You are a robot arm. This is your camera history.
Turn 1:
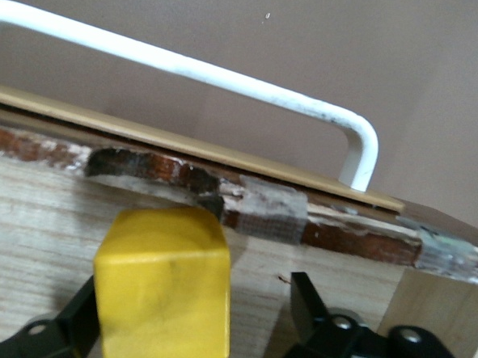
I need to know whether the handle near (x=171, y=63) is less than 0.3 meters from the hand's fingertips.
Yes.

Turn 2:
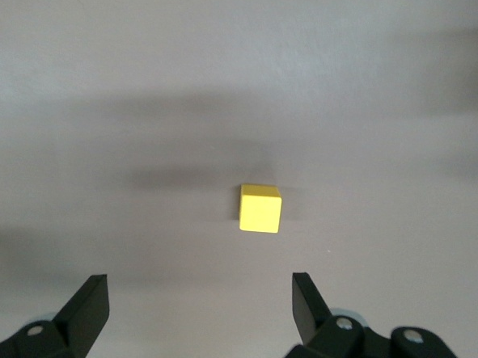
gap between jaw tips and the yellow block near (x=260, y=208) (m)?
0.246

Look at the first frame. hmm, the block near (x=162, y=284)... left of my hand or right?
left

